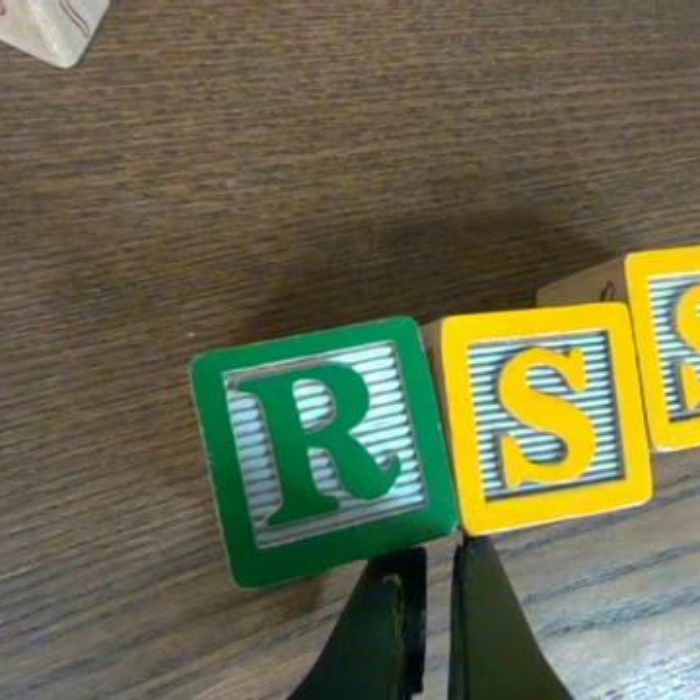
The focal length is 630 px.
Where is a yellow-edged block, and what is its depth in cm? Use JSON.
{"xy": [537, 372], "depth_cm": 9.0}
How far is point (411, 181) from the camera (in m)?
0.121
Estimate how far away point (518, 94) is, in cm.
12.9
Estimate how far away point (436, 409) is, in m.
0.086
